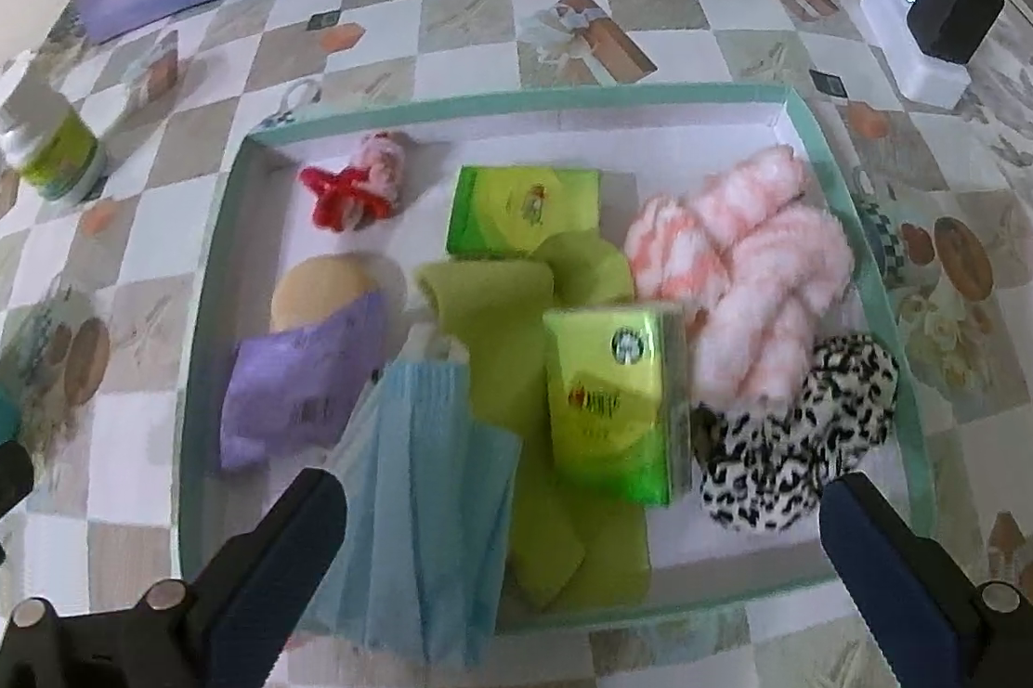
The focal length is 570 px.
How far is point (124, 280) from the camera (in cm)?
25.3
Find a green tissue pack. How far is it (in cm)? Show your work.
Location: (616, 362)
Edge pixels: (614, 307), (623, 499)
Apparent size = √((623 - 614)² + (499 - 307)²) = 192 px
Actual size ≈ 6.3 cm
Depth = focal length · actual size / apparent size = 570 · 6.3 / 192 = 18.7 cm
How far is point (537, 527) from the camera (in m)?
0.193
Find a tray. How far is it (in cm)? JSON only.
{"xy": [652, 139], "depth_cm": 28.7}
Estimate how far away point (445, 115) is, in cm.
27.1
